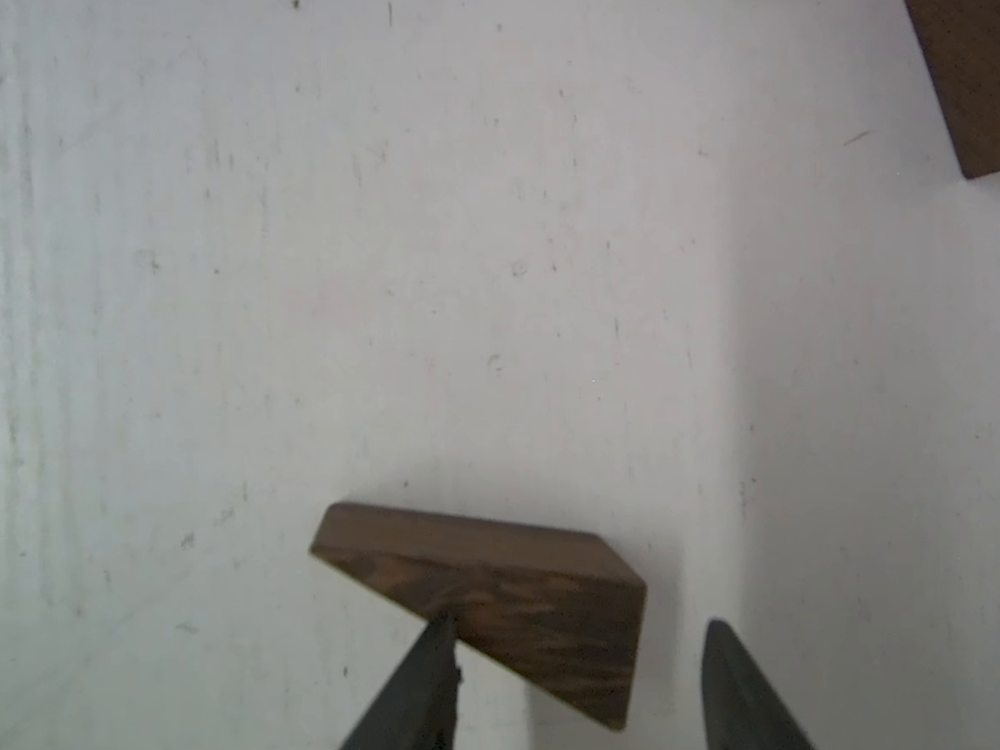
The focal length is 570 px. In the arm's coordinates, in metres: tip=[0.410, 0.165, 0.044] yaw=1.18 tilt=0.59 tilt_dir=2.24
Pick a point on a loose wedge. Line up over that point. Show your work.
Loose wedge: at (505, 600)
Where the gripper would land: (557, 634)
Error right in the picture ≈ -0.009 m
Error up in the picture ≈ 0.006 m
Picture right, in the arm's axes = (cos(yaw), sin(yaw)) = (cos(1.18), sin(1.18)) = (0.381, 0.925)
Picture up, in the arm's axes = (-sin(yaw), cos(yaw)) = (-0.925, 0.381)
Move = error right × picture right + error up × picture up = -0.009 × (0.381, 0.925) + 0.006 × (-0.925, 0.381) = (-0.009, -0.006) m
Goal = tip + move = (0.410, 0.165) + (-0.009, -0.006) = (0.401, 0.159) m
Length of the move = √((-0.009)² + (-0.006)²) = 0.011 m
Lined up before the move (within 0.02 m)? 0.011 < 0.02, so yes
